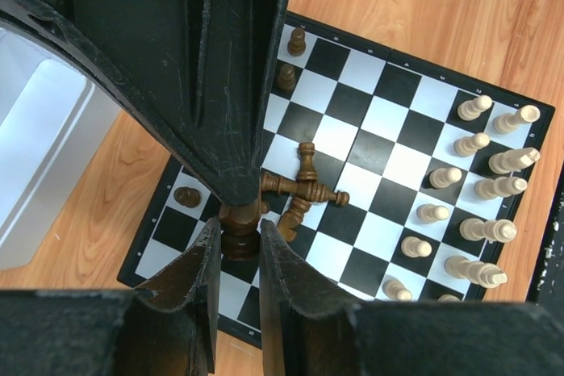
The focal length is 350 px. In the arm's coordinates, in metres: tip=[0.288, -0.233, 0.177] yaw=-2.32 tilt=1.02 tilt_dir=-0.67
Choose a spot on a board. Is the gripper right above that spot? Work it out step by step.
Board: at (370, 105)
Going straight down, the gripper lands at: (241, 226)
Error right in the picture ≈ 0.090 m
Error up in the picture ≈ 0.106 m
Picture right, in the arm's axes = (cos(yaw), sin(yaw)) = (cos(-2.32), sin(-2.32)) = (-0.681, -0.732)
Picture up, in the arm's axes = (-sin(yaw), cos(yaw)) = (0.732, -0.681)
Move = error right * picture right + error up * picture up = 0.090 * (-0.681, -0.732) + 0.106 * (0.732, -0.681) = (0.016, -0.138) m
Goal = tip + move = (0.288, -0.233) + (0.016, -0.138) = (0.304, -0.371) m
Distance to move = sqrt(0.016^2 + (-0.138)^2) = 0.139 m
Lined up (within 0.02 m)? 0.139 >= 0.02, so no
